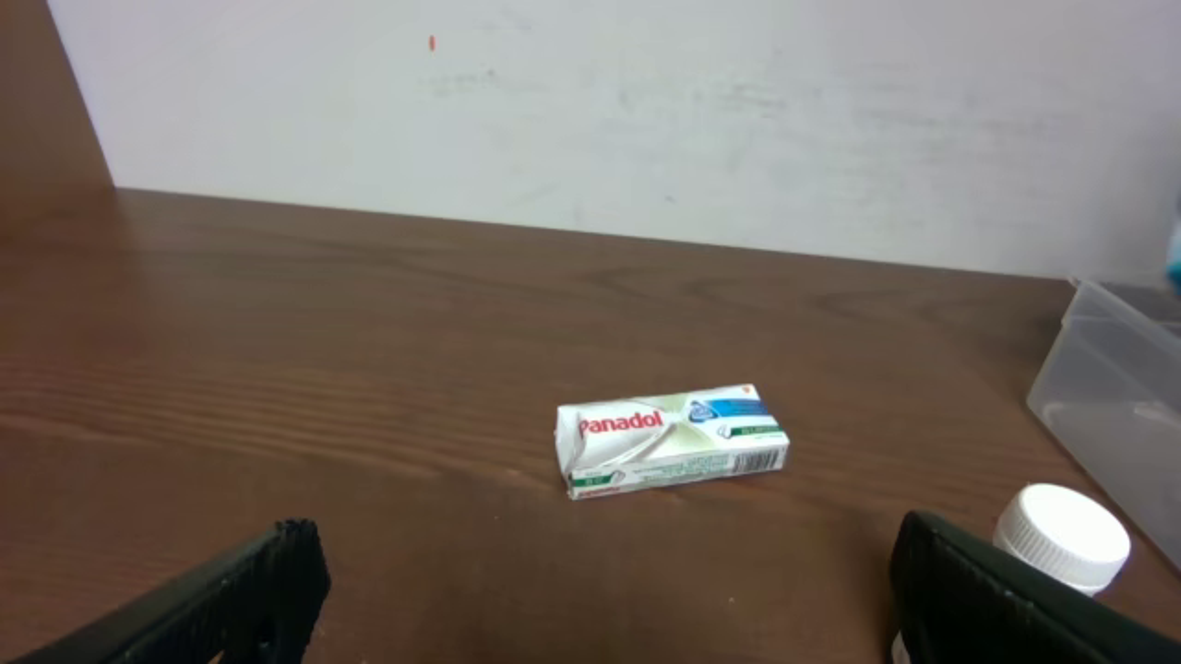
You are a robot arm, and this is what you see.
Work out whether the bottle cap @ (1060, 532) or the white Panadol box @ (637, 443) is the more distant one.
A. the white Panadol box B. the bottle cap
A.
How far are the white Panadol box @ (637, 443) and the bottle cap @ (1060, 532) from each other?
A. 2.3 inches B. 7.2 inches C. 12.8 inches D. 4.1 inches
B.
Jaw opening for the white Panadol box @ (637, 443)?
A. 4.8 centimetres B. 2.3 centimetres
A.
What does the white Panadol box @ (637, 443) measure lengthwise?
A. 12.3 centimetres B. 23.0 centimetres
A.
